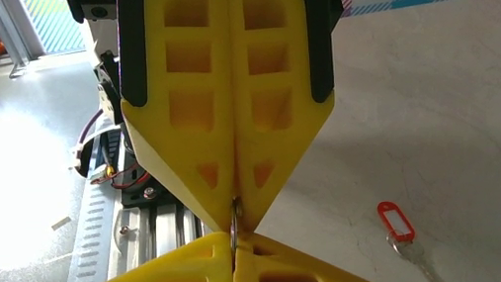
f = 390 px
can u tell if the key @ (396, 223) is left or right of gripper
right
